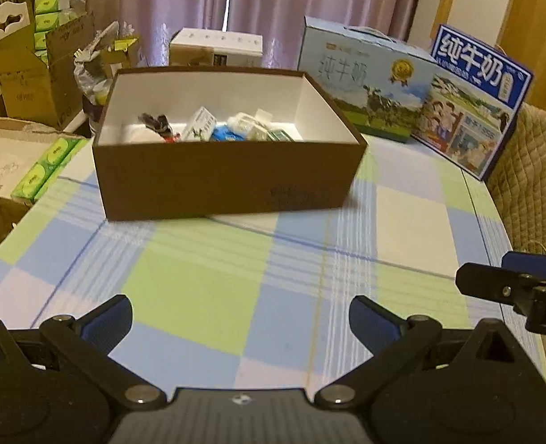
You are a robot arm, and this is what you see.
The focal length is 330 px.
Does the camera see the spot at pixel <483, 310> from a shorter distance than the spot at pixel <400, 8>? (Y/N)
Y
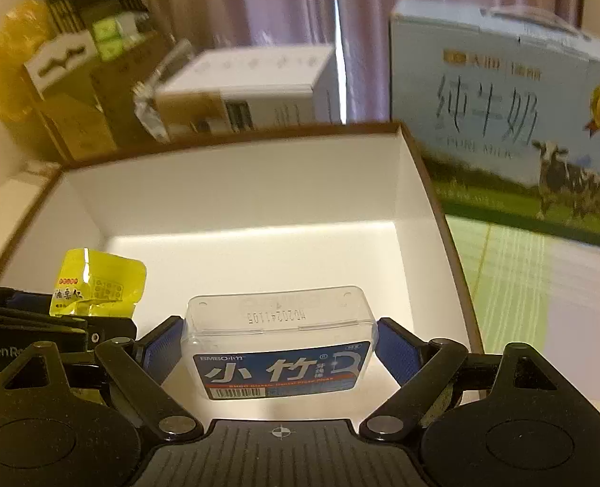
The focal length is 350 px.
Does the camera see the spot at pixel <438, 13> from a shorter distance than the spot at pixel <13, 116>? (Y/N)
Y
